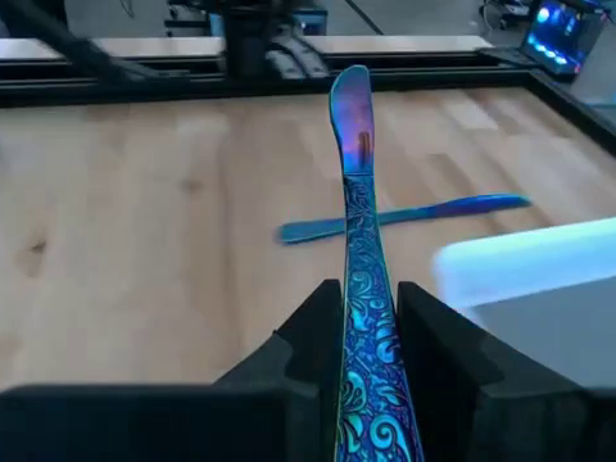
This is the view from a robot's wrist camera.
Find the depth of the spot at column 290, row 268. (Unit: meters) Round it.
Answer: Approximately 0.29 m.
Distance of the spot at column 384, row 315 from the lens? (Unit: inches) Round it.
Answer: Approximately 4 in.
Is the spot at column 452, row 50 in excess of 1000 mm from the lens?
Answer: No.
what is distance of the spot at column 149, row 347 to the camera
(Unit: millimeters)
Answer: Approximately 247 mm.
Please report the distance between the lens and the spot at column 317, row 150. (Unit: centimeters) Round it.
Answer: Approximately 40 cm.
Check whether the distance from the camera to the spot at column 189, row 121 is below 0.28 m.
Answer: No.
